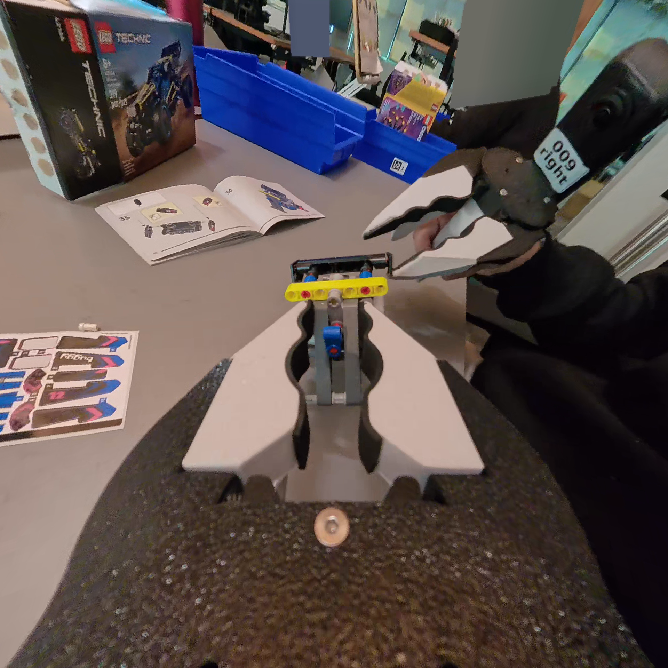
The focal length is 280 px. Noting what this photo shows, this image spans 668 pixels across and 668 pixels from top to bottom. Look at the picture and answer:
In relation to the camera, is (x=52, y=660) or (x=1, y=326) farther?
(x=1, y=326)

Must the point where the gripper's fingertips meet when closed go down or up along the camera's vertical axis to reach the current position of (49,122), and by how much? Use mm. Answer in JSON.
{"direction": "up", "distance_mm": 166}

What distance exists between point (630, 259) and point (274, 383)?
4334 millimetres

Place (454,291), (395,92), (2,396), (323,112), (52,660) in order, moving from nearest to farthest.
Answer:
(52,660), (2,396), (454,291), (323,112), (395,92)

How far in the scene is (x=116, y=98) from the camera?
0.286 meters

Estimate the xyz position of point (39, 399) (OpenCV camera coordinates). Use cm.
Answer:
(-17.5, 3.9, 16.7)

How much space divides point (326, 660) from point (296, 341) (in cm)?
7.9

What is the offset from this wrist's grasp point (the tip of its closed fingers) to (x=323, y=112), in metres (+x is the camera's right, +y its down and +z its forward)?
(-0.017, -0.358, 0.319)

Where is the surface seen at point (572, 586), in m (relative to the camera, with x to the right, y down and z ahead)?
(0.039, 0.042, 0.046)

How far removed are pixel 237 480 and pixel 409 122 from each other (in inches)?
35.85

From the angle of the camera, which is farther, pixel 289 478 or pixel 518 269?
pixel 518 269

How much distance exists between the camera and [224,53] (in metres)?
0.539

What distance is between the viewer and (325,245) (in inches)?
15.11

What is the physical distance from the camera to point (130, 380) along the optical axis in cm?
19.0

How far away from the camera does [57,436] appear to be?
0.158 meters

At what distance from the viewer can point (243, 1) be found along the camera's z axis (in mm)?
2444

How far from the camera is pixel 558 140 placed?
20.2 cm

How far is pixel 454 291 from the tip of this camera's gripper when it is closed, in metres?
0.313

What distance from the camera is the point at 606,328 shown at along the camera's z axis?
0.289 meters

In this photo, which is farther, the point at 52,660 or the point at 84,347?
the point at 84,347

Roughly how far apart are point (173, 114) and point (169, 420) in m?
0.477

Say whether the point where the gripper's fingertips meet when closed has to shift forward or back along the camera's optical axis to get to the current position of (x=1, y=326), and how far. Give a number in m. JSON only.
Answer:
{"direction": "forward", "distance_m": 0.035}

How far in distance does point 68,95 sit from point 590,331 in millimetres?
545

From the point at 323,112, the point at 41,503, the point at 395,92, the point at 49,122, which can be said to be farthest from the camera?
the point at 395,92

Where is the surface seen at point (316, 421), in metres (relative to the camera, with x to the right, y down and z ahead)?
(-0.013, 0.066, 0.212)

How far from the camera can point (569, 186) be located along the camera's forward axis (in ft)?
0.702
